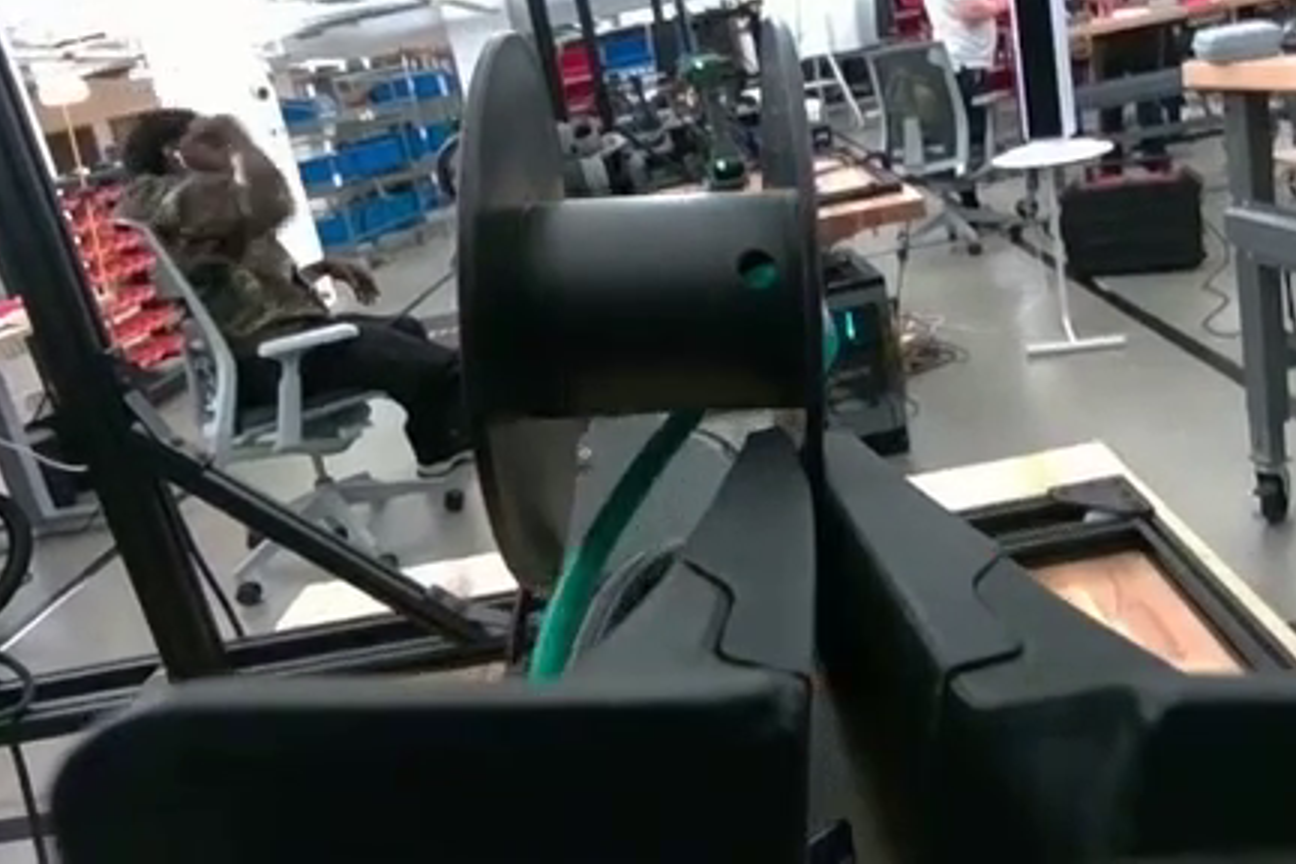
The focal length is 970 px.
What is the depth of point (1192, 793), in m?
0.036
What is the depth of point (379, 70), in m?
5.592
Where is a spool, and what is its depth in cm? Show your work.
Position in the image: (637, 295)
Opposite edges: (460, 314), (816, 302)
Apparent span = sqrt((816 - 460)^2 + (314 - 302)^2) = 356 px
Physical span: about 4.0 cm
Depth = focal length * physical span / apparent span = 970 * 4.0 / 356 = 10.9 cm
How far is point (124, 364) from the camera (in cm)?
71.6
